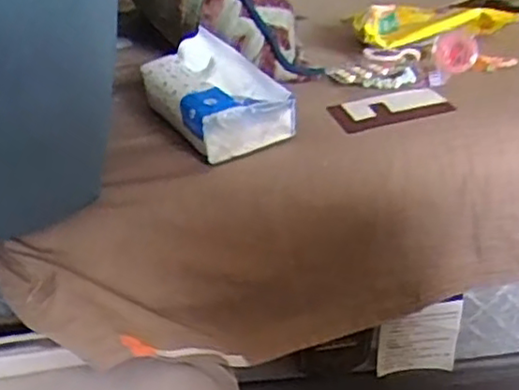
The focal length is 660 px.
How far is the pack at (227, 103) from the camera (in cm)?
61.9
